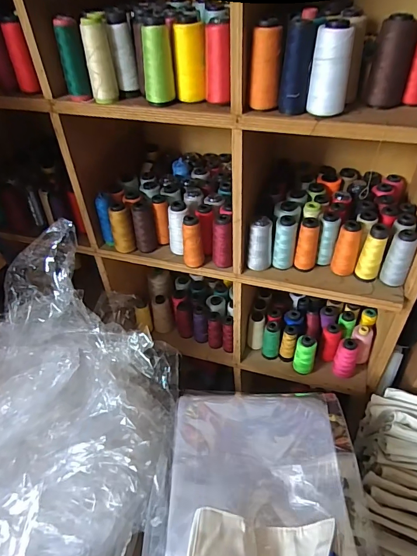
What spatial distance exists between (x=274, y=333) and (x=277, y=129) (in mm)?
528

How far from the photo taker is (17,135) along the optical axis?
90.3 cm

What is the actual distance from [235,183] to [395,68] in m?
0.28

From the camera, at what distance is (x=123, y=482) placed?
718 mm

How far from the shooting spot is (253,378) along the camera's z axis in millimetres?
1277

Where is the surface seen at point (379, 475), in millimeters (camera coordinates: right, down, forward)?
(368, 426, 795)

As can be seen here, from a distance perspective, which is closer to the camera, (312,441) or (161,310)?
(312,441)

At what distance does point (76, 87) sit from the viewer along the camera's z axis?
64.5 centimetres

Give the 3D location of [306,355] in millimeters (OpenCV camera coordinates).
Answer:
(243, 192, 919)

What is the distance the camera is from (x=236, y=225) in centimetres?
71.2

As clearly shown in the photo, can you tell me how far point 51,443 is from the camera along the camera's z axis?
2.345 ft

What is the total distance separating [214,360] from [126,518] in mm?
443

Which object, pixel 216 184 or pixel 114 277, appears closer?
pixel 216 184

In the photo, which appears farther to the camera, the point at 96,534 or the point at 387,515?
the point at 387,515

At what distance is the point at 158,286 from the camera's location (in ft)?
3.69

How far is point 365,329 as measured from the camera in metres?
0.92

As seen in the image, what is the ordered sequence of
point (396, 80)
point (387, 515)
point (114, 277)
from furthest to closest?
point (114, 277)
point (387, 515)
point (396, 80)

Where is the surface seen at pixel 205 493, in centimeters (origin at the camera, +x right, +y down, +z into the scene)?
(-0.4, 36.2, 62.4)

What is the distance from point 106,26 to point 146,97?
112 millimetres

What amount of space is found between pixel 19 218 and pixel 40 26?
1.559 ft

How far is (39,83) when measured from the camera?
0.67m

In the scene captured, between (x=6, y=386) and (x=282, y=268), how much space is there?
590 millimetres

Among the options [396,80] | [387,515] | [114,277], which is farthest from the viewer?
[114,277]
